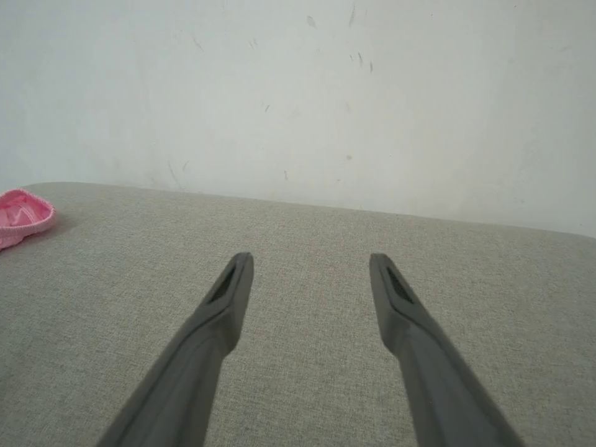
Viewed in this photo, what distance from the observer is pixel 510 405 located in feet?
0.681

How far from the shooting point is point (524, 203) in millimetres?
513

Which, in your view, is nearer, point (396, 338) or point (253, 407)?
point (396, 338)

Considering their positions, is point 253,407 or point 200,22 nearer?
point 253,407

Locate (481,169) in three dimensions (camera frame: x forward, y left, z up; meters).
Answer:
(0.502, -0.311, 0.092)

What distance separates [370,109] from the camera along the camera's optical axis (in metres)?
0.500

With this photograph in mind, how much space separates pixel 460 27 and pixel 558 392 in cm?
44.5

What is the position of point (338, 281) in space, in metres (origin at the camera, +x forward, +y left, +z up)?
(0.315, -0.042, -0.060)

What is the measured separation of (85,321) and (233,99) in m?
0.423

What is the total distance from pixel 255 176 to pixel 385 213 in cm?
29.4

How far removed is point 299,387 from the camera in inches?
8.87

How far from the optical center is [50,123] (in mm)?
701

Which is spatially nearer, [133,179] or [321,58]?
[321,58]

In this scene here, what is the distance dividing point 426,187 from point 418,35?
0.246 metres

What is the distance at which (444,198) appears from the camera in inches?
21.55

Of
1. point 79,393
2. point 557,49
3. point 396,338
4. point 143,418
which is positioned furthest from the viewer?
point 557,49

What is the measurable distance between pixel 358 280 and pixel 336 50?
1.181ft

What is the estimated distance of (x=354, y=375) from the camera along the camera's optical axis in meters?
0.231

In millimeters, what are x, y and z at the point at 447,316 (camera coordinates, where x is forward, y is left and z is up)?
(274, -137, -86)

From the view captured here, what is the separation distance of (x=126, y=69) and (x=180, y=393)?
67.8 centimetres

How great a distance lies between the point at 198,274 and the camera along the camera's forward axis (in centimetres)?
32.7

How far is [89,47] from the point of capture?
1.883 ft

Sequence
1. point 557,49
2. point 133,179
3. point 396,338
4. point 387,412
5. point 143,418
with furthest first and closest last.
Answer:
point 133,179, point 557,49, point 387,412, point 396,338, point 143,418
